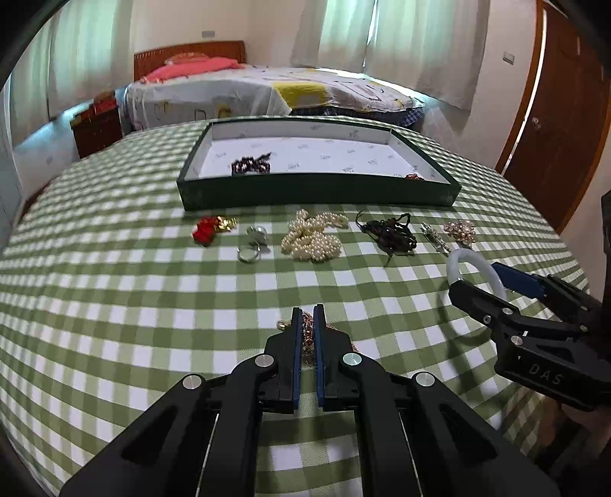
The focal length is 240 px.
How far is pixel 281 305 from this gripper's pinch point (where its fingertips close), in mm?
27

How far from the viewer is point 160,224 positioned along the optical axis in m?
0.19

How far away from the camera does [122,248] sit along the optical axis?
0.542ft

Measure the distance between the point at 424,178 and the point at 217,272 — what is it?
321 millimetres

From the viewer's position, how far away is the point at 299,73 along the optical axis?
99.0cm

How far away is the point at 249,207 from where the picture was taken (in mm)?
219

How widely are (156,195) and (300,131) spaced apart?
254 millimetres

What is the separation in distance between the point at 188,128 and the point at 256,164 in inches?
10.65

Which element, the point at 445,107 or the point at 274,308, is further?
the point at 445,107

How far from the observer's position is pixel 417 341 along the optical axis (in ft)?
0.46

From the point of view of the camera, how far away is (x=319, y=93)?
2.051ft

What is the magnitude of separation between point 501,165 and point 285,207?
1.86 metres

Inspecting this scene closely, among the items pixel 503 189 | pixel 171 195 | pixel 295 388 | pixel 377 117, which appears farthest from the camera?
pixel 377 117

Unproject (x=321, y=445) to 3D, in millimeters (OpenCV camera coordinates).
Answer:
(7, 99, 92)

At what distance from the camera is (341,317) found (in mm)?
150

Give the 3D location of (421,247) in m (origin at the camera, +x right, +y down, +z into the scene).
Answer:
(0.110, -0.009, 0.209)

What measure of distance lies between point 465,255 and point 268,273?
0.16 m

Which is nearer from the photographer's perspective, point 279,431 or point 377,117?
point 279,431

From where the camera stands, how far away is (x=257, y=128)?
340mm

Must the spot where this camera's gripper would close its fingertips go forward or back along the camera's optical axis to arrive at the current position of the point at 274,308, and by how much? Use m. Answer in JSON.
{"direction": "forward", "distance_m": 0.019}

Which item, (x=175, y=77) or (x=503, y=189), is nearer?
(x=503, y=189)

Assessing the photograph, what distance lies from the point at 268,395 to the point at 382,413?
36mm

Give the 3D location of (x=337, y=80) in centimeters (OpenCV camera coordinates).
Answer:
(15.2, -91.7, 97.2)

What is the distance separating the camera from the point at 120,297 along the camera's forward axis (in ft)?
0.44

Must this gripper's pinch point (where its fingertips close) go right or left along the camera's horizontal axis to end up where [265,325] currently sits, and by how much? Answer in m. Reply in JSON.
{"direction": "left", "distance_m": 0.026}

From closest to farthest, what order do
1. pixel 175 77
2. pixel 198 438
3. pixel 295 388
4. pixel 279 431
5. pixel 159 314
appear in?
1. pixel 198 438
2. pixel 295 388
3. pixel 279 431
4. pixel 159 314
5. pixel 175 77

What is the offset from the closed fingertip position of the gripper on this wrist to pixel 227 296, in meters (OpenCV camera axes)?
(-0.054, -0.008, 0.020)
